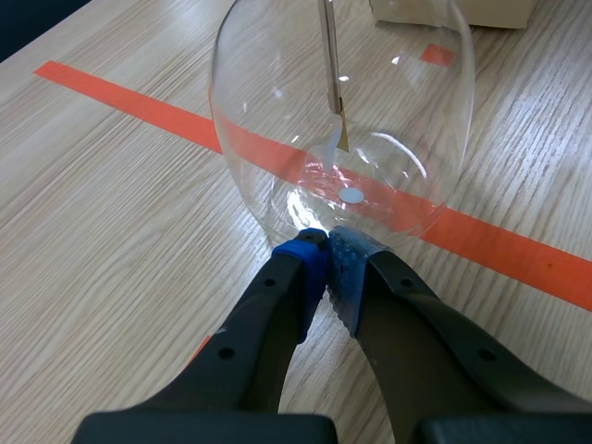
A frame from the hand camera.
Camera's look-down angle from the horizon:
54 deg
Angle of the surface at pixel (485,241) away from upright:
90 deg
